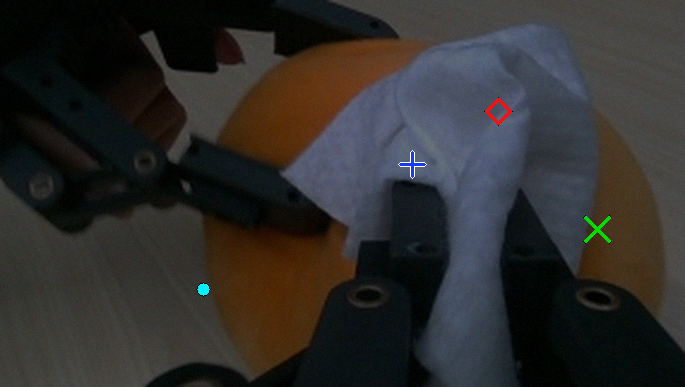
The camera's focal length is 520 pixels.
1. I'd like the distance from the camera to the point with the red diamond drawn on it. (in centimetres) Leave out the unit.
8.4
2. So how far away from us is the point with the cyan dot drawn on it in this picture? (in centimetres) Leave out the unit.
25.5
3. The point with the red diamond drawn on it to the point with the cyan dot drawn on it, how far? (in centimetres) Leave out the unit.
20.1
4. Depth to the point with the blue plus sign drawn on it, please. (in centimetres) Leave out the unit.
8.9
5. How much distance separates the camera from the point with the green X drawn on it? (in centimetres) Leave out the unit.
10.9
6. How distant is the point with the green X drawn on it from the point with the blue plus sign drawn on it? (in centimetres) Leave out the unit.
5.0
